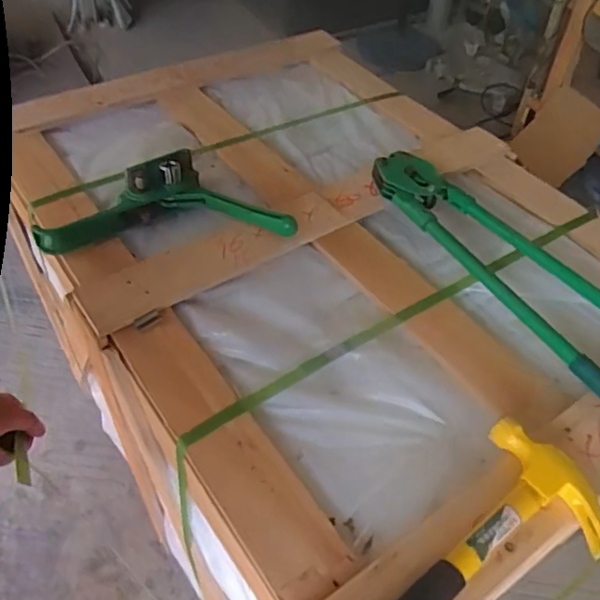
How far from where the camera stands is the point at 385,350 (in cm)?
70.5

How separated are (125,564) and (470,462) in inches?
39.57

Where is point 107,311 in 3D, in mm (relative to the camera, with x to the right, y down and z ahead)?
(-237, 14, 710)

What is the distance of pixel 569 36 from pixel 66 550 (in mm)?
2237

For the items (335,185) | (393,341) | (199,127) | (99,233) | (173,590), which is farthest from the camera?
(173,590)

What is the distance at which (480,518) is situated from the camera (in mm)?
532

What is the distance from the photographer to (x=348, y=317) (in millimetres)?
745

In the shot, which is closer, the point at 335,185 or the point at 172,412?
the point at 172,412

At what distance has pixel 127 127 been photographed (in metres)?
1.039

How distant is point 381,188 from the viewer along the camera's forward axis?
0.869 m

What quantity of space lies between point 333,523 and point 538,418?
0.260m

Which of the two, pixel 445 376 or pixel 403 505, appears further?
pixel 445 376

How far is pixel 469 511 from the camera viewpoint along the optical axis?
1.808ft

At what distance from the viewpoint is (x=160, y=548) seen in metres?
1.320

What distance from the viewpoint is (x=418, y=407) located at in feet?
2.162

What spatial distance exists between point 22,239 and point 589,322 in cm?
100.8

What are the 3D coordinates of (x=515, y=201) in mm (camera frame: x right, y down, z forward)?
(357, -163, 952)

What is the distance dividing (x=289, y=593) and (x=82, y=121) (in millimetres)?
882

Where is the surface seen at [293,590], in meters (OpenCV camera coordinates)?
(-0.006, 0.256, 0.507)

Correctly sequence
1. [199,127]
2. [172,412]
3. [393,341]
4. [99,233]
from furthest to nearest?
[199,127], [99,233], [393,341], [172,412]

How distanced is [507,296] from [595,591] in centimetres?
92.1

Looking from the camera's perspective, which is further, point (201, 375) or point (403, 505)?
point (201, 375)

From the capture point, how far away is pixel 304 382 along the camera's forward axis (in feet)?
2.180
